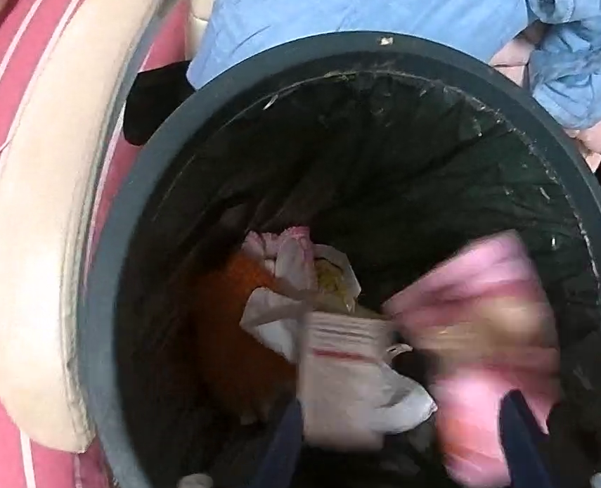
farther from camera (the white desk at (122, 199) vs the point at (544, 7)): Not in frame
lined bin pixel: (347, 67)
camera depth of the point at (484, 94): 197 millimeters
